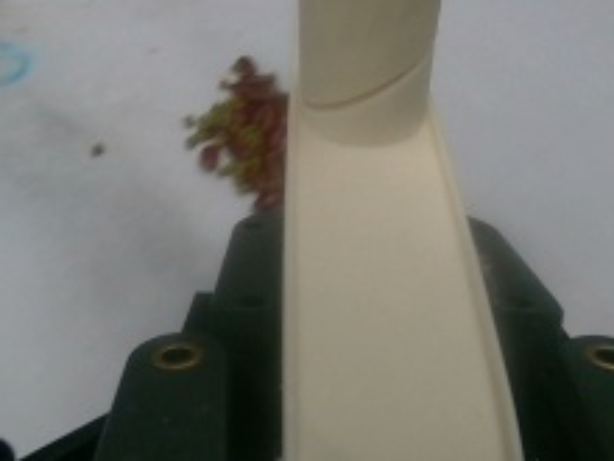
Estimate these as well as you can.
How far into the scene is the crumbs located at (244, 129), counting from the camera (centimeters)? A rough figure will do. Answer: 27
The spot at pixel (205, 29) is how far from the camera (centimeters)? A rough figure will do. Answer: 34
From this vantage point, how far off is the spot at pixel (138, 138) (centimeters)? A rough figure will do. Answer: 27
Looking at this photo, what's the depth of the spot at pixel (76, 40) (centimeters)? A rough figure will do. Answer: 32
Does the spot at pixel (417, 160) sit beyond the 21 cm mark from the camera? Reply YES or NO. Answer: NO
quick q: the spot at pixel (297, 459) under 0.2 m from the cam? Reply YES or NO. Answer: YES
